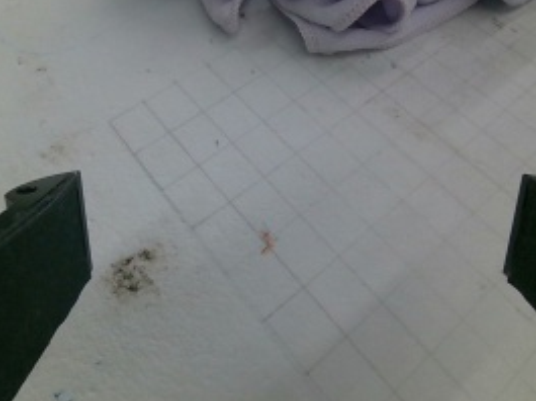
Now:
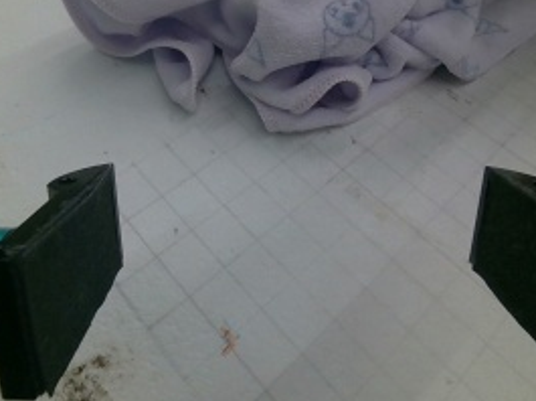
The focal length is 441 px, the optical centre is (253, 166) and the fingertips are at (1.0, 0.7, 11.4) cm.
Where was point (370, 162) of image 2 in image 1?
[410, 85]
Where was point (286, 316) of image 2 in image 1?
[323, 223]
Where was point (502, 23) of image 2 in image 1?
out of view
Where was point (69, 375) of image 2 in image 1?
[117, 266]
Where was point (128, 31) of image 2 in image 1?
out of view
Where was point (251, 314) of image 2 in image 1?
[290, 219]
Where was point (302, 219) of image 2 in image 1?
[340, 135]
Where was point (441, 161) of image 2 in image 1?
[483, 86]
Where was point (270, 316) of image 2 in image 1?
[307, 222]
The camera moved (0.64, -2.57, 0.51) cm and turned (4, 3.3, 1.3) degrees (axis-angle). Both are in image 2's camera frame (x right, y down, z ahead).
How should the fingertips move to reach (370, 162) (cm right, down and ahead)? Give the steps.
In image 1: (410, 85)
Lens distortion: small
With the camera's turn undone = (410, 85) rotated by (-4, -3.3, -1.3) degrees = (379, 115)
Shift in y = 115 − 162 = -47 px
Pixels from centre = 115 − 166 = -51 px
Depth = (focal length × move down − pixels from centre × move ahead) / shift = (441 × (-2.57) − (-51) × 0.51) / (-47) = (-1133.37 − (-26.01)) / (-47) = -1107.36 / (-47) = 23.6 cm
Right of the camera = (x − centre x) × depth / focal length = (370 − 253) × 23.6 / 441 = 6.3 cm
Down from the camera = (y − centre y) × depth / focal length = (162 − 166) × 23.6 / 441 = -0.2 cm
Offset = (right, down, depth) − fingertips = (6.3, -0.2, 23.6) − (1.0, 0.7, 11.4) = (5.3, -0.9, 12.2) cm
Between the fingers? no
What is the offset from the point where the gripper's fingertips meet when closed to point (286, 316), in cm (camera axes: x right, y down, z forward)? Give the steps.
In image 1: (323, 223)
Lens distortion: small
With the camera's turn undone = (323, 223) rotated by (-4, -3.3, -1.3) degrees = (299, 253)
Shift in y = 253 − 316 = -63 px
Pixels from centre = 253 − 166 = 87 px
Depth = (focal length × move down − pixels from centre × move ahead) / shift = (441 × (-2.57) − 87 × 0.51) / (-63) = (-1133.37 − 44.37) / (-63) = -1177.74 / (-63) = 18.7 cm
Right of the camera = (x − centre x) × depth / focal length = (286 − 253) × 18.7 / 441 = 1.4 cm
Down from the camera = (y − centre y) × depth / focal length = (316 − 166) × 18.7 / 441 = 6.4 cm
Offset = (right, down, depth) − fingertips = (1.4, 6.4, 18.7) − (1.0, 0.7, 11.4) = (0.4, 5.7, 7.3) cm
Between the fingers? no
